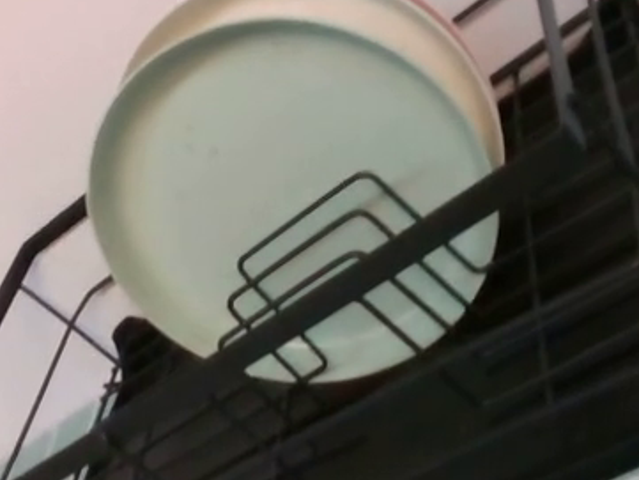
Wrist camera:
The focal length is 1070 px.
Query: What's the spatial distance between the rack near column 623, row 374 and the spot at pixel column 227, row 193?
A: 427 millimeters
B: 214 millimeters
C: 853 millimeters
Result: B
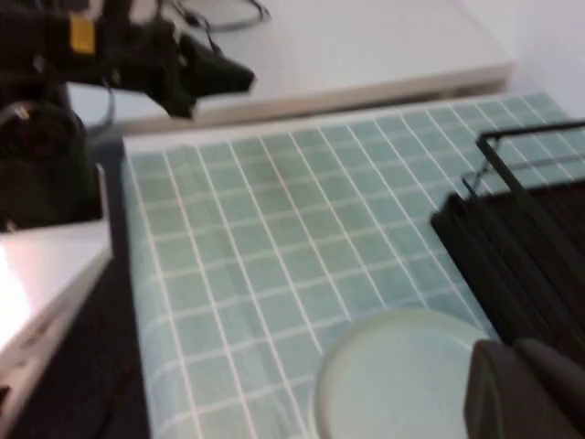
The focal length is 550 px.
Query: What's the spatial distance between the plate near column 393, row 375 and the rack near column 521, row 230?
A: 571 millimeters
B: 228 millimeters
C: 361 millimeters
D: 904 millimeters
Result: B
